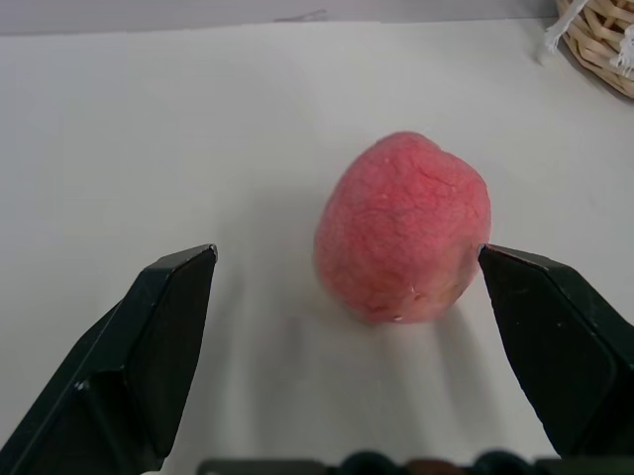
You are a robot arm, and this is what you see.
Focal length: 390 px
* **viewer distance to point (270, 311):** 14.9 cm
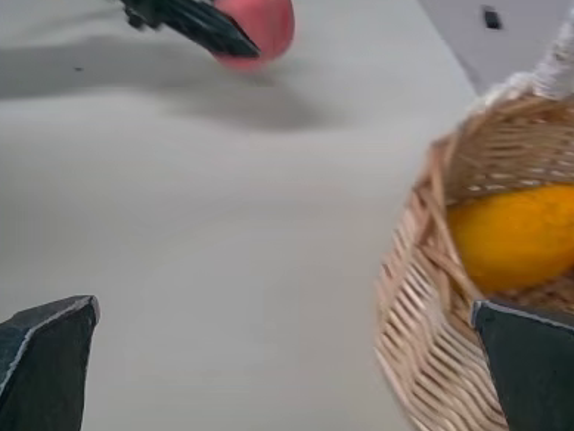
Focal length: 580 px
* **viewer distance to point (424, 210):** 26.3 cm
